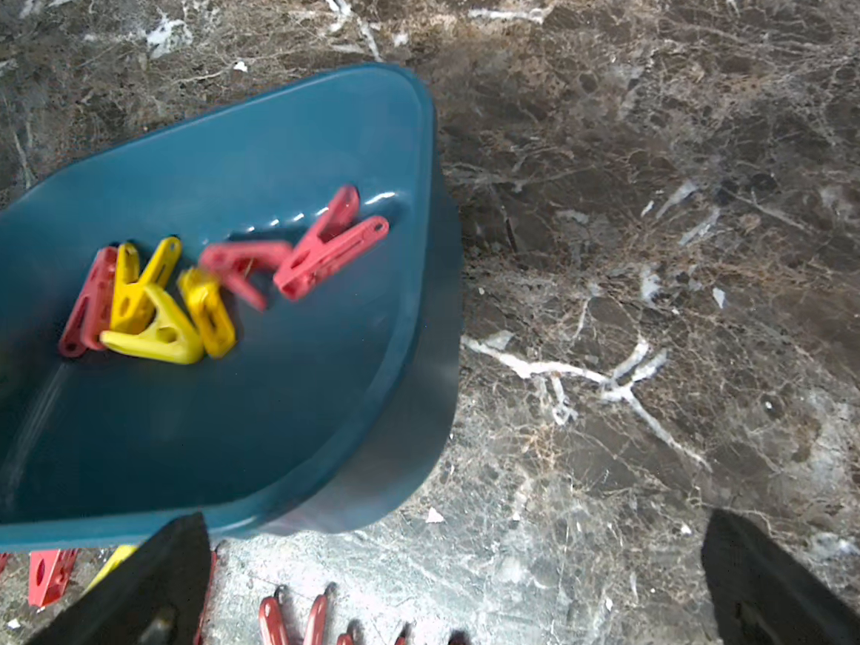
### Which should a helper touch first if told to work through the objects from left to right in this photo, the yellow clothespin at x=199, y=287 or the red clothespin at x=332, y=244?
The yellow clothespin

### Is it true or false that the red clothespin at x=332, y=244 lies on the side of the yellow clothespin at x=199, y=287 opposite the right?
False

